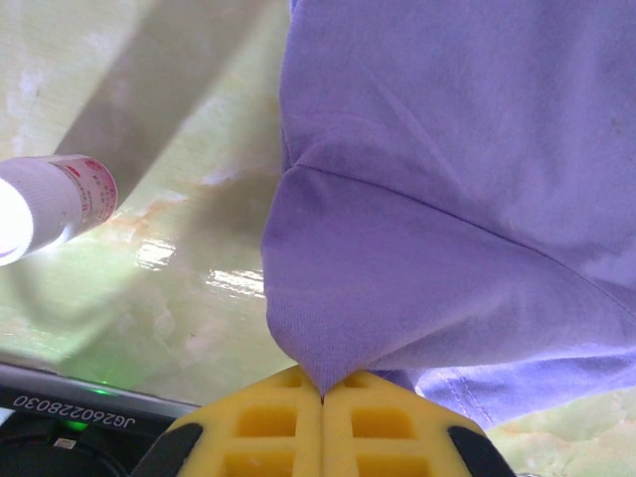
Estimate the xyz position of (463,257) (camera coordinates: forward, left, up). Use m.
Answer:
(0.154, -0.058, -0.008)

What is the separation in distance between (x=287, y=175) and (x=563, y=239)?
4.81 inches

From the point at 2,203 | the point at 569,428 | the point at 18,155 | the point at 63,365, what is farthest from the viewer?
the point at 569,428

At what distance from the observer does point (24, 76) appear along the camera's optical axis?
13.5 centimetres

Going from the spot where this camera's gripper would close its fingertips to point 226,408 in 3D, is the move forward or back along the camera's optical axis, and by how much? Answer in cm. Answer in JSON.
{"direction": "back", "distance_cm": 2.6}

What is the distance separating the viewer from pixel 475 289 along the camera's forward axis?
15.2 centimetres

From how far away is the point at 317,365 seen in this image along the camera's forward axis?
0.265 feet

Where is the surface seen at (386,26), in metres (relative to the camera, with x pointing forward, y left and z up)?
(0.140, -0.025, 0.076)

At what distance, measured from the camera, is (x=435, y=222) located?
15.7 centimetres

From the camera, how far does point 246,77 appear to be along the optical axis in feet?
0.465

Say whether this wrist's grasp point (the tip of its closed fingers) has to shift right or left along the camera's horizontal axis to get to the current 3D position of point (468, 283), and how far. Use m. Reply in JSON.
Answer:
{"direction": "right", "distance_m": 0.057}

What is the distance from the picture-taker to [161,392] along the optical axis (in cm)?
17.2

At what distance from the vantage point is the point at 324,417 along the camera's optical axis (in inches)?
2.60

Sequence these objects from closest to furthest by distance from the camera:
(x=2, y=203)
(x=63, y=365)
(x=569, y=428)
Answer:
(x=2, y=203), (x=63, y=365), (x=569, y=428)

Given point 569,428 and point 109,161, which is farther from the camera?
point 569,428

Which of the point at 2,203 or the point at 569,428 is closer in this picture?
the point at 2,203

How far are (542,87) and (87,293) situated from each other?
7.79 inches

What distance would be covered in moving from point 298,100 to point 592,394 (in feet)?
0.654

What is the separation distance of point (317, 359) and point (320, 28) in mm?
114

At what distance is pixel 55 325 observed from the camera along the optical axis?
15.9 cm

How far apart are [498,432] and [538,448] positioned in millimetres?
27

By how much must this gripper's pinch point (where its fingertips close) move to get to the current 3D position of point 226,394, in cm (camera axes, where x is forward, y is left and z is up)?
(8.0, 4.3, -4.0)

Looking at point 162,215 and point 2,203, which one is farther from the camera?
point 162,215

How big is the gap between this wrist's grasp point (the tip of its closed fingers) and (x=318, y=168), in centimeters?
7.7

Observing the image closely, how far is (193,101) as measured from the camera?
0.142 metres

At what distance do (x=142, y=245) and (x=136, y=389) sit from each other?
0.066m

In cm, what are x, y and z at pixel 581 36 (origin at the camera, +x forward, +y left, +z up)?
(14.7, -10.0, 7.7)
